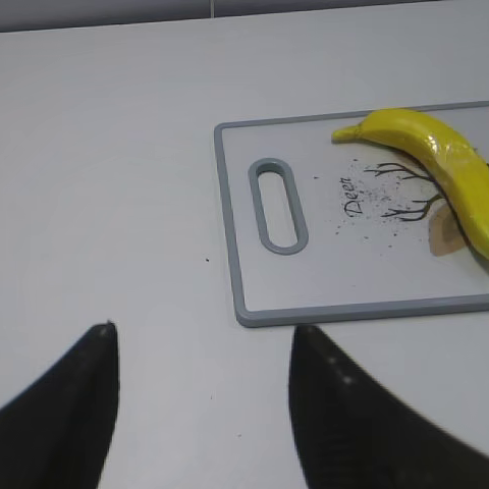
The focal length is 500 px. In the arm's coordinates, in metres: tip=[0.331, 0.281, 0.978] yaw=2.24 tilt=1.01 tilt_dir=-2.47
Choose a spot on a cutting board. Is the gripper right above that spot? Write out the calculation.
Cutting board: at (356, 307)
Where the gripper would land: below the picture
Offset right in the picture ≈ 0.115 m
Offset up in the picture ≈ 0.135 m
Picture right, in the arm's axes = (cos(yaw), sin(yaw)) = (cos(2.24), sin(2.24)) = (-0.620, 0.784)
Picture up, in the arm's axes = (-sin(yaw), cos(yaw)) = (-0.784, -0.620)
Move = offset right * picture right + offset up * picture up = 0.115 * (-0.620, 0.784) + 0.135 * (-0.784, -0.620) = (-0.177, 0.006) m
Target = tip + move = (0.331, 0.281) + (-0.177, 0.006) = (0.154, 0.287) m
Length of the move = sqrt((-0.177)^2 + 0.006^2) = 0.177 m
Lined up (within 0.02 m)? 0.177 >= 0.02, so no
